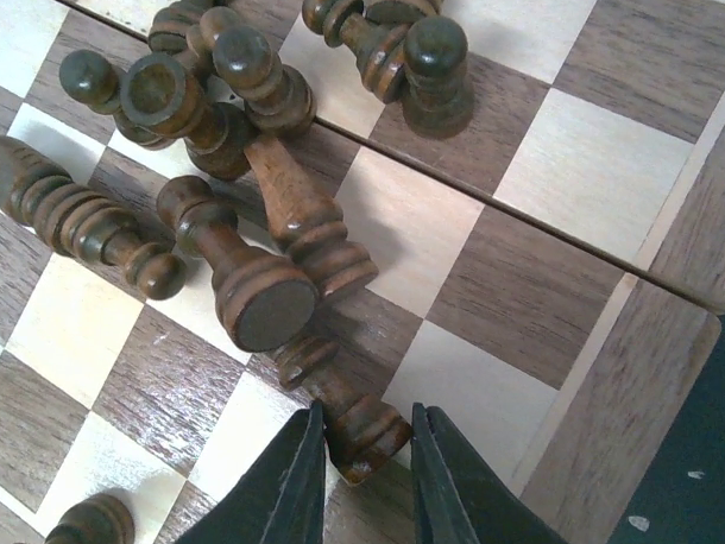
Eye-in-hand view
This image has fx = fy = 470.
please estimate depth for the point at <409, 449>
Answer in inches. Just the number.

3.9

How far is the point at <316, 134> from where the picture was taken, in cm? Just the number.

10.8

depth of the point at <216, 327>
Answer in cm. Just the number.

10.9

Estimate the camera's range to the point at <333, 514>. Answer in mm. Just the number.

101

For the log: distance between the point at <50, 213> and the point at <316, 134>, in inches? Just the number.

2.5

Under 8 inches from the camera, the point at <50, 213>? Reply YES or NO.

YES

